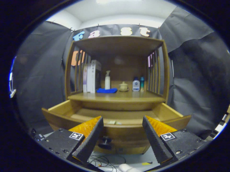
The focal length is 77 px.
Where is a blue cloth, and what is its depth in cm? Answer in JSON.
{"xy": [107, 90], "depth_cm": 55.5}
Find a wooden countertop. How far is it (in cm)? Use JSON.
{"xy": [117, 96], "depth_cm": 45.1}
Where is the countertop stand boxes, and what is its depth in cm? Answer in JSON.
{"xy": [92, 76], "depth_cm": 51.7}
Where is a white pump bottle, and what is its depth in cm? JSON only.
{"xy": [107, 80], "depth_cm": 64.5}
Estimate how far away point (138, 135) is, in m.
0.170
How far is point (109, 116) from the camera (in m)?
0.388
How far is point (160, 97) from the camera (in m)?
0.404
